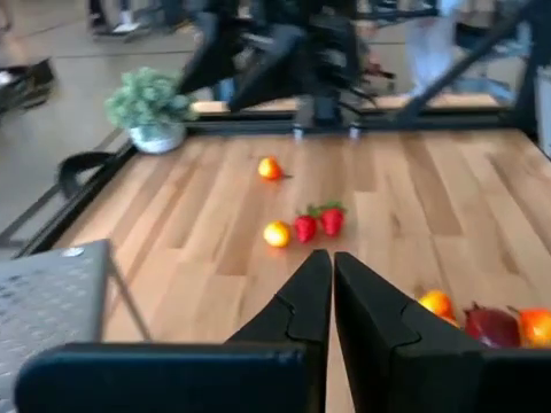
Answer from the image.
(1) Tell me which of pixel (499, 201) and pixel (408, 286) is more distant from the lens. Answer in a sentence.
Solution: Of pixel (499, 201) and pixel (408, 286), the one sitting further away is pixel (499, 201).
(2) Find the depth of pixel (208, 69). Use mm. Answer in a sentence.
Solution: The camera's distance to pixel (208, 69) comes out to 338 millimeters.
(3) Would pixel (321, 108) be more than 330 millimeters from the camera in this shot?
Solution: yes
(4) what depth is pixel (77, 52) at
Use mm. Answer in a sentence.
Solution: The z-distance from the camera to pixel (77, 52) is 5157 millimeters.
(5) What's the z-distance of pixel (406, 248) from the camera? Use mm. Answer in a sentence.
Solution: The range from the camera to pixel (406, 248) is 447 millimeters.
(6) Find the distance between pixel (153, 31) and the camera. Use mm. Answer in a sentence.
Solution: From the look of it, pixel (153, 31) is 5619 millimeters from the camera.
